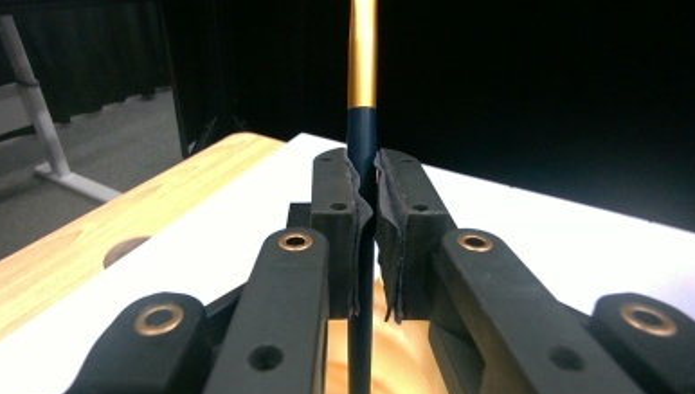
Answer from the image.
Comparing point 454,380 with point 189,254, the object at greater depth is point 189,254.
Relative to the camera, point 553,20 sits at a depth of 0.78 meters.
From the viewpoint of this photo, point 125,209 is 0.37 meters away.
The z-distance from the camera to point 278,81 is 1.25 meters.
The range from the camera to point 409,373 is 0.18 meters.
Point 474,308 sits 0.06 meters from the camera.
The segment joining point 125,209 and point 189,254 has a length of 0.12 meters.
